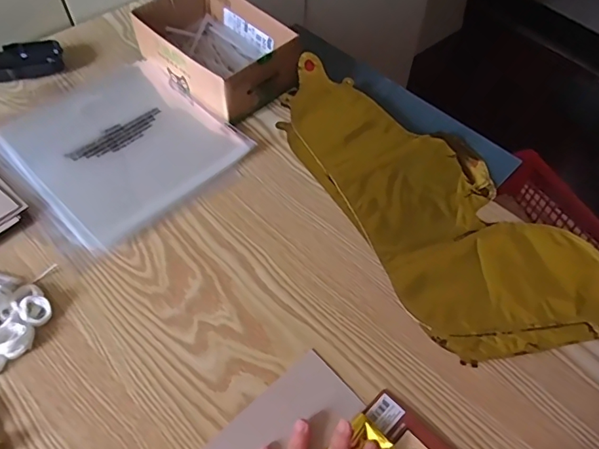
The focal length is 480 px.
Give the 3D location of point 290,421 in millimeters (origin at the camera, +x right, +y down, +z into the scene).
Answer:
(-7, 161, 393)

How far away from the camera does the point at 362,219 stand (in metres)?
0.510

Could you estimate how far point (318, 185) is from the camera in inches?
21.20

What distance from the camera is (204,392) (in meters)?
0.406

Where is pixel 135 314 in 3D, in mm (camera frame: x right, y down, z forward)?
(-151, 83, 447)

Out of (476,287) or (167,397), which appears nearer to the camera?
(167,397)

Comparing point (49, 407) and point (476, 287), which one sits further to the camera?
point (476, 287)

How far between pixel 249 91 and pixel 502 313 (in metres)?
0.372

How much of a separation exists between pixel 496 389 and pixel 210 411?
0.801ft

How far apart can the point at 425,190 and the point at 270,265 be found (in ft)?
0.638

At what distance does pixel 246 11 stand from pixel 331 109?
17.3 centimetres

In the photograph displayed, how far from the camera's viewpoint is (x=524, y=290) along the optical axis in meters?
0.463

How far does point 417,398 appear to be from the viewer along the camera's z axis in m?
0.406

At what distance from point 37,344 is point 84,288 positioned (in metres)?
0.061

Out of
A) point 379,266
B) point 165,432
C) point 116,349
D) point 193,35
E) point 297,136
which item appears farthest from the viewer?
point 193,35

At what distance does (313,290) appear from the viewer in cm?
46.3

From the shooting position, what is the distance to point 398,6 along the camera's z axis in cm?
150.7

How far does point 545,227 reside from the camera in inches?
19.98

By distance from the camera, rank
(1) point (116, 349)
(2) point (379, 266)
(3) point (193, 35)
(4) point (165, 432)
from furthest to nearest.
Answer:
1. (3) point (193, 35)
2. (2) point (379, 266)
3. (1) point (116, 349)
4. (4) point (165, 432)

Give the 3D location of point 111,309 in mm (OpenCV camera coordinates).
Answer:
(-173, 78, 450)

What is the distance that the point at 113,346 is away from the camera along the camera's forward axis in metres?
0.429

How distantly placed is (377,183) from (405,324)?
16.7 cm

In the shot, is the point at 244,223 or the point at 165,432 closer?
the point at 165,432
